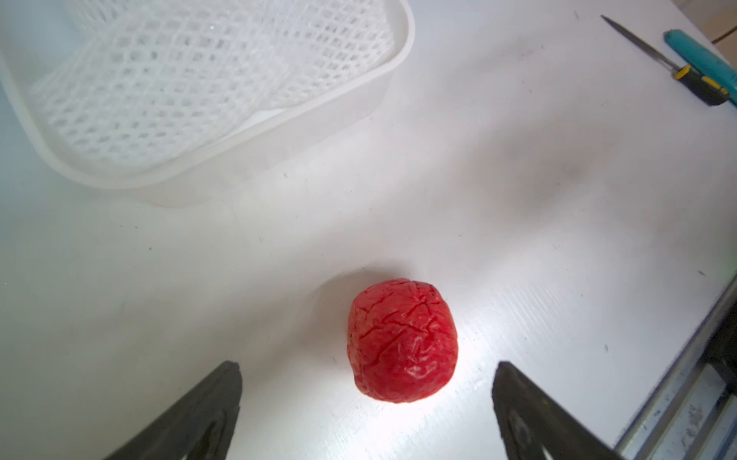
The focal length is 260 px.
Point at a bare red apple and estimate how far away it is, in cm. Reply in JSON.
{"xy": [402, 340], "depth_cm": 14.2}
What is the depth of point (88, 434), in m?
0.156
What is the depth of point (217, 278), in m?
0.186
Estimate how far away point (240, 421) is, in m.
0.170
